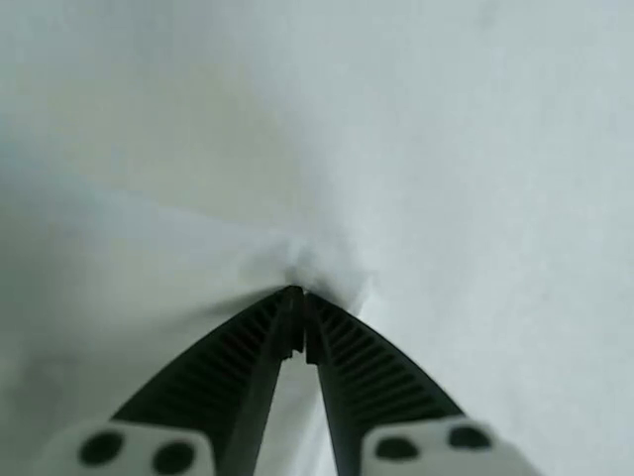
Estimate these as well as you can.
In this picture, how far from the camera is pixel (309, 321)? I need it in centimeters.
12.0

Judging by depth only, is pixel (468, 92) nearer to the viewer than pixel (249, 412)?
no

Estimate the distance from the camera to pixel (487, 222). I need it in centimeters.
12.6

